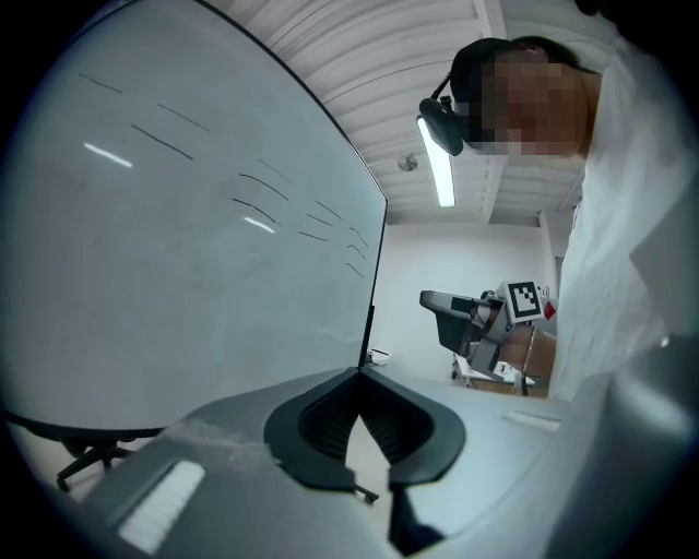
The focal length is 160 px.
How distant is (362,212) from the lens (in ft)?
2.179

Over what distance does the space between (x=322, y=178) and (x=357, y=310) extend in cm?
51.0

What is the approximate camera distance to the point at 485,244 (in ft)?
7.316

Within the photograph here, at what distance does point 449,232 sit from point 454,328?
2.952 meters

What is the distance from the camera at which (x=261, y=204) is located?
12.27 inches

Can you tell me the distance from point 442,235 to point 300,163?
286.9 centimetres

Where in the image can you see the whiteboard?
(187,239)

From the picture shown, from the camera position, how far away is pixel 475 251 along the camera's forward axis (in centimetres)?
228.3

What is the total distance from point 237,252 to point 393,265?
276.7cm

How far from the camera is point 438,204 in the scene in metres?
2.504

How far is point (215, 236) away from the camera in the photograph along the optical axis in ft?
0.798

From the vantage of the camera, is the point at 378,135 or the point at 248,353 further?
the point at 378,135

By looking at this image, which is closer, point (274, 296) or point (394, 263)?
point (274, 296)

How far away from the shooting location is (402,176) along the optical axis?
2.120 meters

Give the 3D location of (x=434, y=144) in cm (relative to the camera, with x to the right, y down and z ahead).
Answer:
(72.5, -120.1, 111.3)

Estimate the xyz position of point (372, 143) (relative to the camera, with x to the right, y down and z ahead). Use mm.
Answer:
(264, -1706, 1685)

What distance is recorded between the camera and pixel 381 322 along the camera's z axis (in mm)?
2648

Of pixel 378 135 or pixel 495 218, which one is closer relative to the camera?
pixel 378 135
